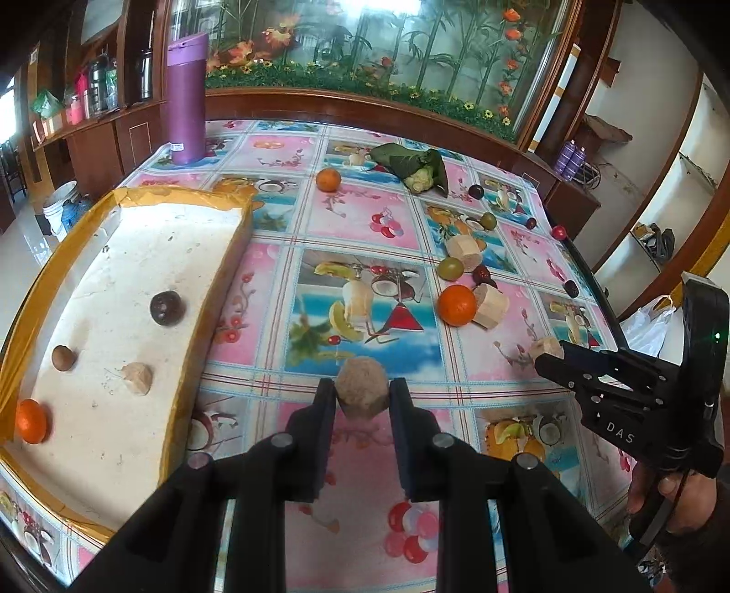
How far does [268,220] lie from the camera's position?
27.6 centimetres

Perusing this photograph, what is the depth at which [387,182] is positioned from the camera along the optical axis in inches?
15.07

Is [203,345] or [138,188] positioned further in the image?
[138,188]

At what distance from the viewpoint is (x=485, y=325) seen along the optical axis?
0.783ft

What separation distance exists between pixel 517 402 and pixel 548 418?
1.64 inches

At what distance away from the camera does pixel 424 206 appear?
36.3 cm

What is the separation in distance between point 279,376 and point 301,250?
126 millimetres

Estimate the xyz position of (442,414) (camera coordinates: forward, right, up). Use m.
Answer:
(0.190, 0.060, -0.073)

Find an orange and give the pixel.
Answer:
(31, 421)

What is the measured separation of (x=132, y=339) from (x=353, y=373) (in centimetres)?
18.2

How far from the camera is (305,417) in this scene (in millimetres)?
87

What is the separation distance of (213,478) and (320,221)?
0.274 meters

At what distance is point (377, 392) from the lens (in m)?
0.112

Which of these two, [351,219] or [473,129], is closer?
[351,219]

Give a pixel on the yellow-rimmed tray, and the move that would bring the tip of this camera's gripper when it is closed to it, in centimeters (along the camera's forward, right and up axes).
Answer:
[214,292], offset (3.9, -9.7, 5.0)

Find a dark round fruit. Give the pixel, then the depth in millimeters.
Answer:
(168, 307), 169 millimeters

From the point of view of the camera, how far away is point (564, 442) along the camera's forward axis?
18.9 cm

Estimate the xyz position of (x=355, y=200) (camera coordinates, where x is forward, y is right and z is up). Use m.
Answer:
(0.331, -0.006, 0.142)

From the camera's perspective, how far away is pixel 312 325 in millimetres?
212
